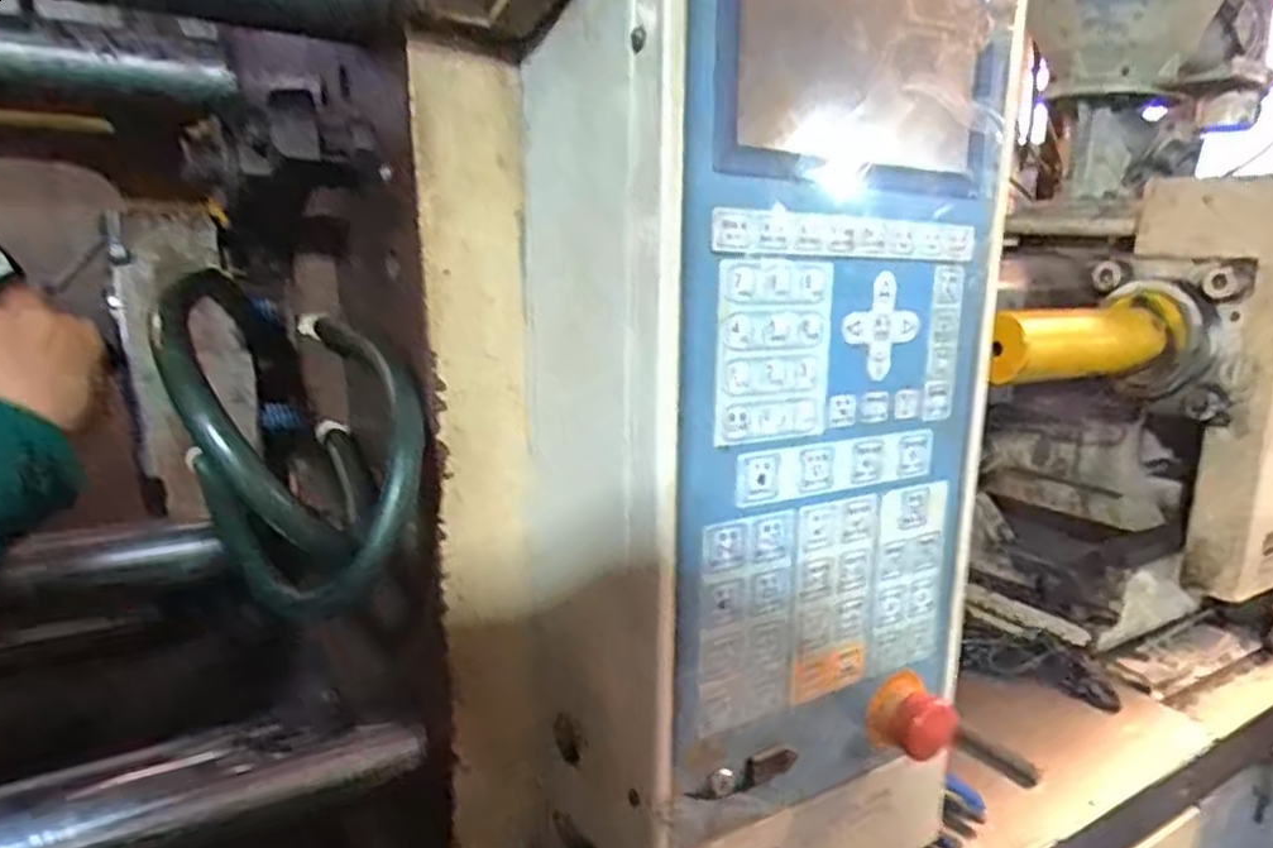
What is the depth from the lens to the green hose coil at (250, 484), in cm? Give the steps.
Edges: (216, 269), (337, 615)
Physical span across the line of sight ≈ 17.7 cm
Span in the image = √((337 − 216)² + (615 − 269)²) = 367 px
Focal length ≈ 870 px
Distance from the camera = focal length × physical span ÷ span in the image = 870 × 17.7 ÷ 367 = 42.0 cm
